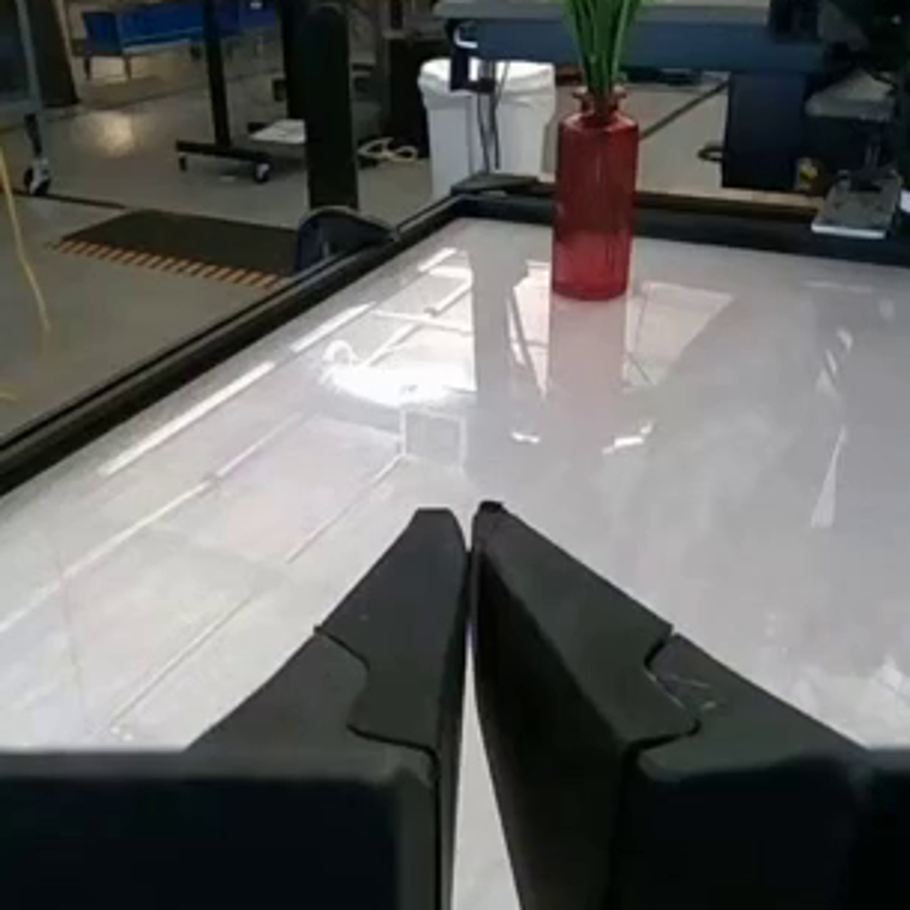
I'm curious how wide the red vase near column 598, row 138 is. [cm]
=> 5.1 centimeters.
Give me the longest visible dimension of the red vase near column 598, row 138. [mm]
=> 128 millimeters.
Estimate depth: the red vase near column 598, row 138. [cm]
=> 59.8 centimeters.
